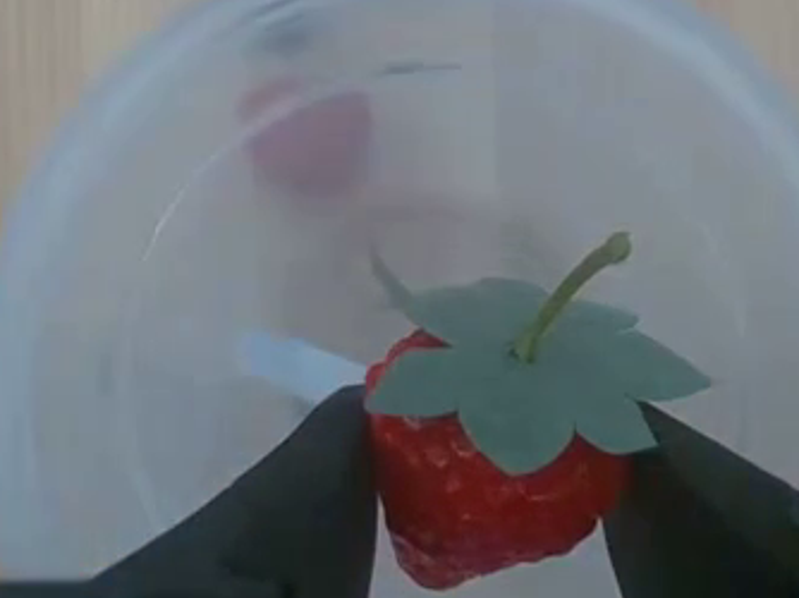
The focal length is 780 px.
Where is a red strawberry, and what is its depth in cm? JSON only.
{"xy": [479, 520], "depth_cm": 8.6}
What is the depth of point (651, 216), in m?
0.17
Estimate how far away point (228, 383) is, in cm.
16.9
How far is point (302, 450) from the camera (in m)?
0.08
